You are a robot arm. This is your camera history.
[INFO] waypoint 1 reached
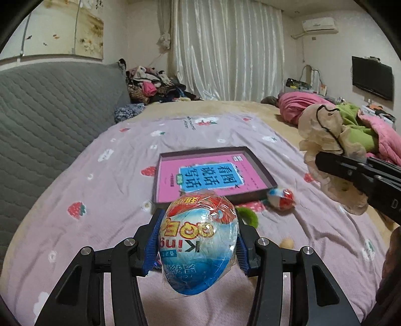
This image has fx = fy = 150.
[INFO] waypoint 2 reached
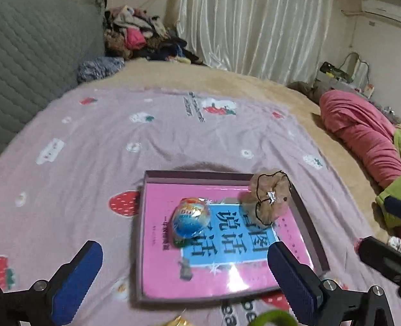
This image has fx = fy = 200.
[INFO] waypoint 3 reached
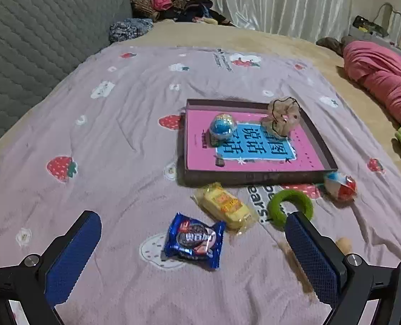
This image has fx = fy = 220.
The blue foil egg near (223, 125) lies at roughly 42.9 cm from the camera.
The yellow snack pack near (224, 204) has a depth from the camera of 32.1 cm.
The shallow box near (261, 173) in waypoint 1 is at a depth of 43.8 cm.
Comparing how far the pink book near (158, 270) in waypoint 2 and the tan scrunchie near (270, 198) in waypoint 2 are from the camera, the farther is the tan scrunchie.
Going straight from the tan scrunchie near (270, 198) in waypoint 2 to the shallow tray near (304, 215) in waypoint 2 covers 9.0 cm.
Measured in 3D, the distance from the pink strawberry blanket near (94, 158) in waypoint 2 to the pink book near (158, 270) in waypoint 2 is 27.7 cm.
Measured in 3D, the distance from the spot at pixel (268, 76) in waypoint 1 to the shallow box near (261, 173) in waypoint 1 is 296.8 cm.
